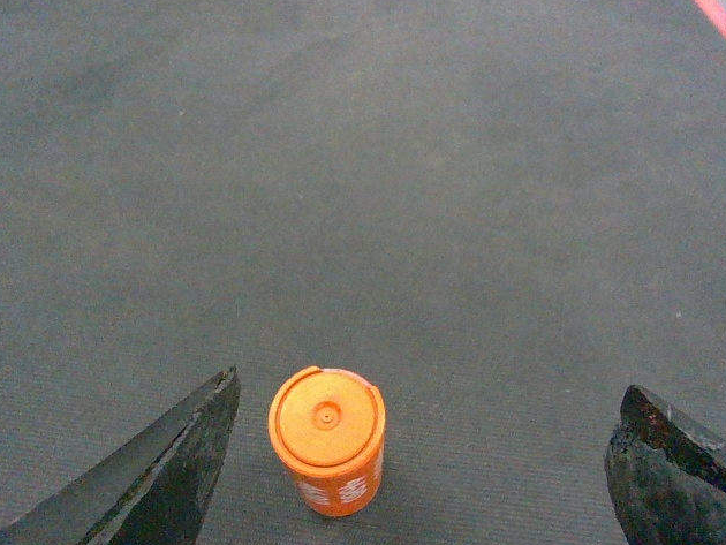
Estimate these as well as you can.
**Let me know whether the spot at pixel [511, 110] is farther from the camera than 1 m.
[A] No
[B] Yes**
[A] No

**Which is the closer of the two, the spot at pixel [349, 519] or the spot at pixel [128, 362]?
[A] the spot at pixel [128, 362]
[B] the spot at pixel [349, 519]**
[B] the spot at pixel [349, 519]

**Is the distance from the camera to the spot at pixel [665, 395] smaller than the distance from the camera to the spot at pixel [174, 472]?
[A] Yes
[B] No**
[B] No

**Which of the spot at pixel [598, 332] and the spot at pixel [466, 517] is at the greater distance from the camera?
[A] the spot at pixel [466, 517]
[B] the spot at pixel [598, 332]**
[B] the spot at pixel [598, 332]

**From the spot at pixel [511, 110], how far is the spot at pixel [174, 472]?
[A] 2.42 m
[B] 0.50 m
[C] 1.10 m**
[B] 0.50 m

